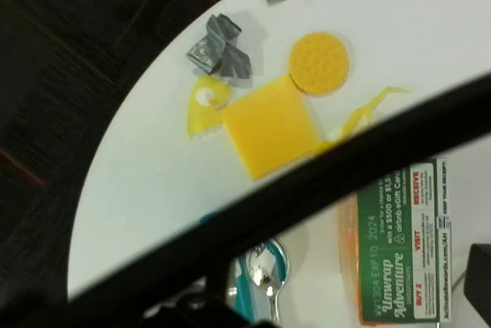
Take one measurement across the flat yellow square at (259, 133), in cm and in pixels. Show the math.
True size ≈ 6.5 cm
Opposite edges: (234, 146), (306, 110)
Apparent size = √((306 - 234)² + (146 - 110)²) = 80 px
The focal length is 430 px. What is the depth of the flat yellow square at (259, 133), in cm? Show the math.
Depth = focal length · true size / apparent size = 430 · 6.5 / 80 = 34.9 cm
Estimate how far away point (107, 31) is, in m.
1.069
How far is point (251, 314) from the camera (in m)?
0.352
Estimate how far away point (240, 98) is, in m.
0.348
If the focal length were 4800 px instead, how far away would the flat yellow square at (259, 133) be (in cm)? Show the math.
Depth = focal length · true size / apparent size = 4800 · 6.5 / 80 = 390.0 cm
